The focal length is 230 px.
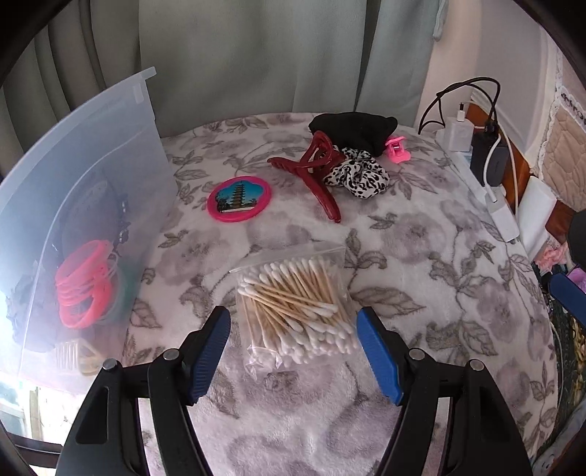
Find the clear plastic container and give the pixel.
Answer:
(91, 182)

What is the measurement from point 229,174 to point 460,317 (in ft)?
0.978

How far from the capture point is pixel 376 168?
22.4 centimetres

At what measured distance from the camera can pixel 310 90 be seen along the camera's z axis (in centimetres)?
29.9

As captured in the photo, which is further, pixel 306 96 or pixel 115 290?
pixel 306 96

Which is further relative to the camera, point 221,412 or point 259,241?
point 259,241

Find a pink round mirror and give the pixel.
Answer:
[239,199]

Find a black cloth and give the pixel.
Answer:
(355,132)

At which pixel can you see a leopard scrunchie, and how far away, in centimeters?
(357, 175), 22.1 centimeters

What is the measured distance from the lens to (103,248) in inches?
5.16

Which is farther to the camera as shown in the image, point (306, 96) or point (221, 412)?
point (306, 96)

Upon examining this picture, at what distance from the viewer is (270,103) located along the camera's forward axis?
331mm

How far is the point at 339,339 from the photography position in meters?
0.125

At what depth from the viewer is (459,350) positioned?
129mm

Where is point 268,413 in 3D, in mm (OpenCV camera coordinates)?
(-15, 107, 120)

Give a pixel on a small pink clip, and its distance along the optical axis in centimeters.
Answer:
(397, 148), 23.4 centimeters

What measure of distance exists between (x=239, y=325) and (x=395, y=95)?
42.1 centimetres

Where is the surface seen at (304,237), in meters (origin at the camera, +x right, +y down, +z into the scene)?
(0.012, -0.013, 0.202)

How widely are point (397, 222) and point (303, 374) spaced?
164 mm

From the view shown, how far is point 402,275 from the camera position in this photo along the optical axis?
17.2 centimetres

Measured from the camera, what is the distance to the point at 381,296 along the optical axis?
0.537ft

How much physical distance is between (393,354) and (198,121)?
1.495 ft
